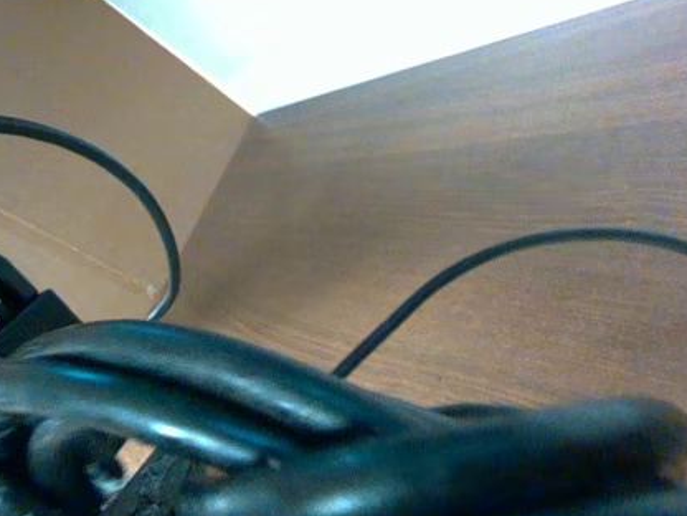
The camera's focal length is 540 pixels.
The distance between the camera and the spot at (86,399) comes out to 6.5cm.
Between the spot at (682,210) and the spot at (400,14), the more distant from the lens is the spot at (400,14).
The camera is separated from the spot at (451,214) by 55.5cm.
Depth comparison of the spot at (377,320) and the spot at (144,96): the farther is the spot at (144,96).
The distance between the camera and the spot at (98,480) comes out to 7.5cm.
